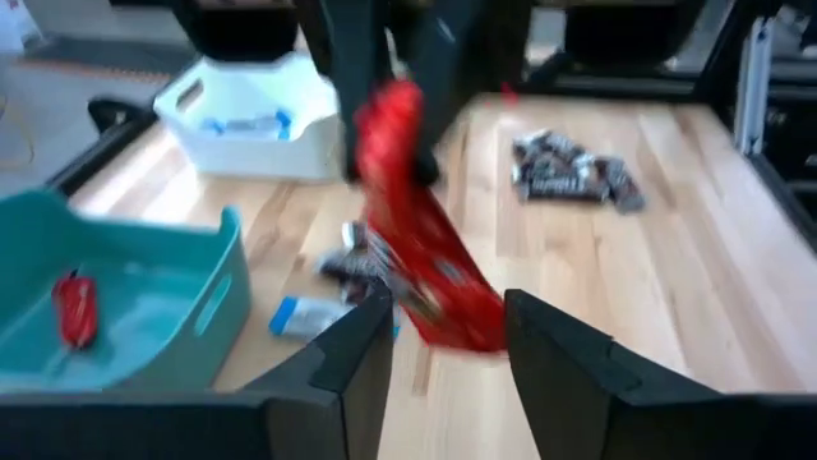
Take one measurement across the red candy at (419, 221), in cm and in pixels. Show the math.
Physical size ≈ 7.0 cm
Edges: (373, 103), (468, 348)
Apparent size = sqrt((468 - 373)^2 + (348 - 103)^2) = 263 px
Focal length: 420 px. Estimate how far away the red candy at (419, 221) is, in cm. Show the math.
Distance = focal length * physical size / apparent size = 420 * 7.0 / 263 = 11.2 cm
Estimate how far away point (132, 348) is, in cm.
30.3
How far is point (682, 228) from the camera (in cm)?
38.2
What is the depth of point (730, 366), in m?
0.286
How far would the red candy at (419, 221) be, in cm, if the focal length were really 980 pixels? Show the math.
Distance = focal length * physical size / apparent size = 980 * 7.0 / 263 = 26.1 cm
